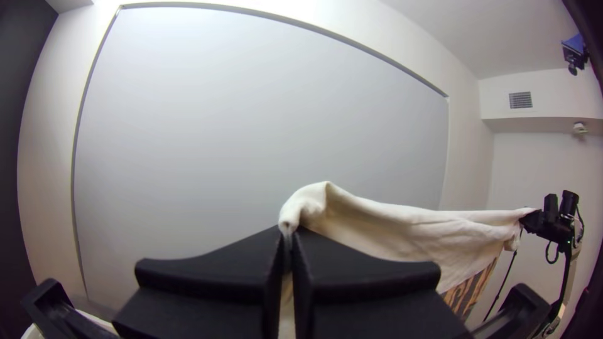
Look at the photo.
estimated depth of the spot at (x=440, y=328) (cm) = 2.7
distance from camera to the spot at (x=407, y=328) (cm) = 3.0
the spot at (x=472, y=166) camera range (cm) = 36.3
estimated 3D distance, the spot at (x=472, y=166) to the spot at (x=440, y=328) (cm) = 52.3
